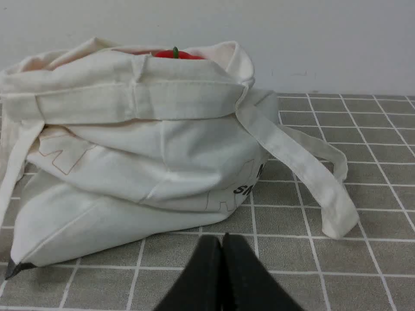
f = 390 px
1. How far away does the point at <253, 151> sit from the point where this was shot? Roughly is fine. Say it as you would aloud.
Three hundred sixteen millimetres.
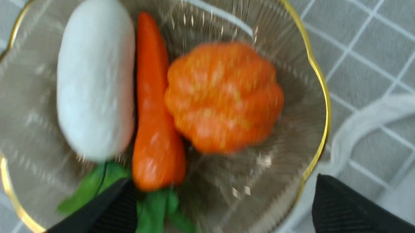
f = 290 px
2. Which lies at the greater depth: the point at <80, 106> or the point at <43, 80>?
The point at <43, 80>.
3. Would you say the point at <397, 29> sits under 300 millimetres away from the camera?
Yes.
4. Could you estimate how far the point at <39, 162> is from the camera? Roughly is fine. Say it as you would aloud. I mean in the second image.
Two hundred forty millimetres.
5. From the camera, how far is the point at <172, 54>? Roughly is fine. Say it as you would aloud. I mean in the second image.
Two hundred fifty millimetres.
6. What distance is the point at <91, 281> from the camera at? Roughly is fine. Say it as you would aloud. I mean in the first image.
Three hundred ten millimetres.
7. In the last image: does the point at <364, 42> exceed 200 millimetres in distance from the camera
Yes.
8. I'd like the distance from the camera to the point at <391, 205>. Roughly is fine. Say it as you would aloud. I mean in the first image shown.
Four hundred two millimetres.
